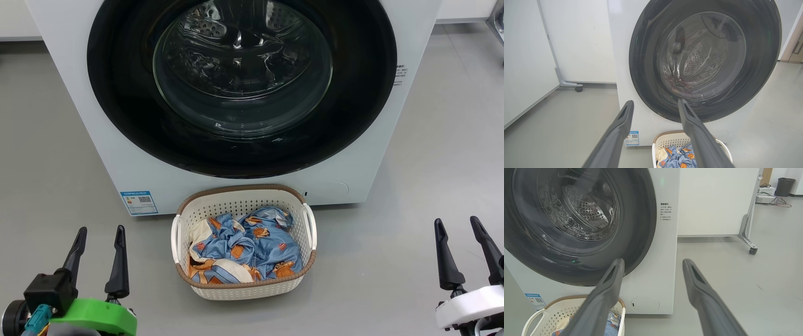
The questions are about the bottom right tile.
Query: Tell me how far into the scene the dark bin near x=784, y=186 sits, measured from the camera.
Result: 98.9in.
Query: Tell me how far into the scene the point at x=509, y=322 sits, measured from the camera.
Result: 23.1in.
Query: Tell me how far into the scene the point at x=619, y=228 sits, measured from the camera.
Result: 15.2in.
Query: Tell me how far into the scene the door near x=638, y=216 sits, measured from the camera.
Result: 13.7in.
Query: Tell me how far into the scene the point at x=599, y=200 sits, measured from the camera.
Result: 15.8in.
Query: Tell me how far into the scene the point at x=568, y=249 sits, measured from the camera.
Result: 18.1in.
